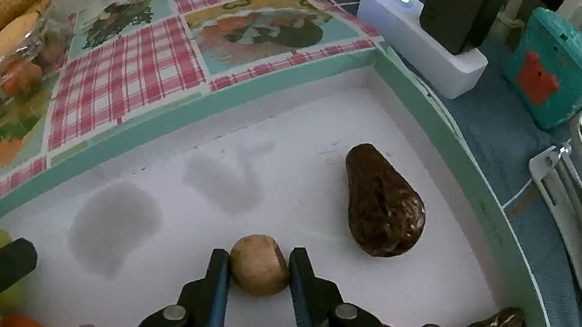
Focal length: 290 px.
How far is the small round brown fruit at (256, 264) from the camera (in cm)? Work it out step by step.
True span ≈ 2.6 cm
Edge pixels: (246, 236), (268, 295)
Span in the image = √((268 − 246)² + (295 − 236)²) = 63 px
Depth = focal length × true span / span in the image = 290 × 2.6 / 63 = 12.0 cm
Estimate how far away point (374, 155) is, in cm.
12.8
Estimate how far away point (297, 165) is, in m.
0.150
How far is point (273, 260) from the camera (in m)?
0.112
